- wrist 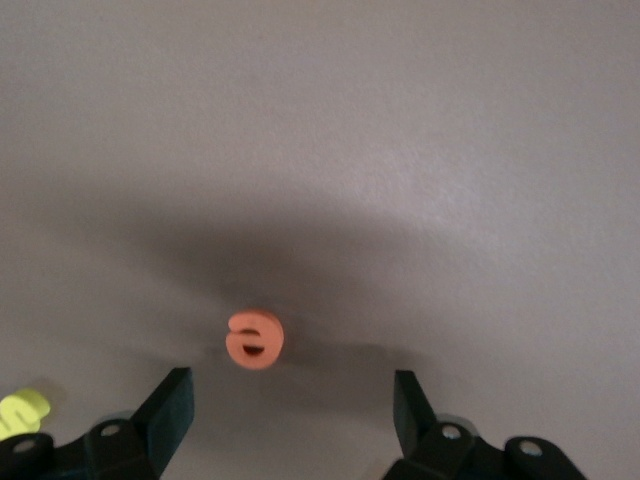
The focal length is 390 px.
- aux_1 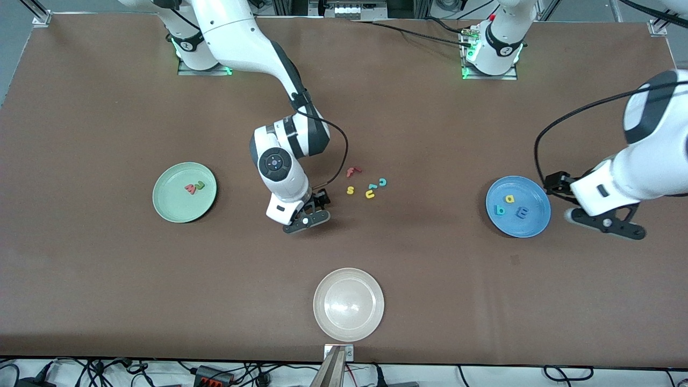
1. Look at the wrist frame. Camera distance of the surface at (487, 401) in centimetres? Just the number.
17.5
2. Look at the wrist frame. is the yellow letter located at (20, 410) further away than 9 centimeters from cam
Yes.
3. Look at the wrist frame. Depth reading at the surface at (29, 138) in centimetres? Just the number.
18.2
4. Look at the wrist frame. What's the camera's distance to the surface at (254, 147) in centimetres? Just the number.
17.4
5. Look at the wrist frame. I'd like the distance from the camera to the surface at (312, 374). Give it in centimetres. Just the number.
18.0
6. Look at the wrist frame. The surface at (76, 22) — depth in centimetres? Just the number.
17.6
